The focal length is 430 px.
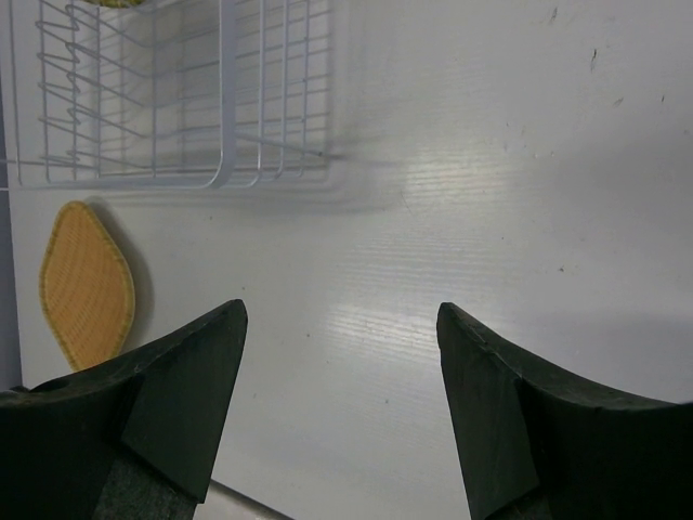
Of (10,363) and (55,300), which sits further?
(10,363)

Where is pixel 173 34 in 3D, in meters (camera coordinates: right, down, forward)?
(-0.186, -0.230, 0.432)

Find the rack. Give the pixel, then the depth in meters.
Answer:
(226, 108), 0.251 meters

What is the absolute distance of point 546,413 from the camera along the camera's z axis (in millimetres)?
62

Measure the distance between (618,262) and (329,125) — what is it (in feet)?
0.739

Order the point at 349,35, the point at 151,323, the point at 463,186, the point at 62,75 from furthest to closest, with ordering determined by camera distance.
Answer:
the point at 62,75, the point at 151,323, the point at 349,35, the point at 463,186

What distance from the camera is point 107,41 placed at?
0.496 metres

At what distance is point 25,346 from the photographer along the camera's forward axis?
2.280ft

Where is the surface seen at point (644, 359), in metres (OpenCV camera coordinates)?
(0.164, 0.057, 0.238)

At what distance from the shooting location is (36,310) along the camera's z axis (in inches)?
26.00

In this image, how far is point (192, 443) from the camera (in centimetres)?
10.3

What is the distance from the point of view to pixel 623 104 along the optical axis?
23.5cm

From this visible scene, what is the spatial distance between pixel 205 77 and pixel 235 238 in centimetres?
16.1

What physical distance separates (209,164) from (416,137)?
0.724ft

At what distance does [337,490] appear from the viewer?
36.3 cm

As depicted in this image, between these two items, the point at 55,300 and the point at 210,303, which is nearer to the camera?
the point at 210,303

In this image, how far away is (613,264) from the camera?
243 millimetres

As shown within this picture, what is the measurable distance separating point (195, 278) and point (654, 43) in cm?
41.6
